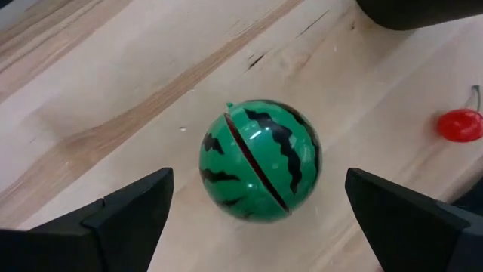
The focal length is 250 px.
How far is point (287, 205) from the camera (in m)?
0.108
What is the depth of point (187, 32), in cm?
14.9
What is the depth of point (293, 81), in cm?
16.4
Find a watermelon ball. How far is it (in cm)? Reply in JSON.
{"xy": [260, 159], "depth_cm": 10.1}
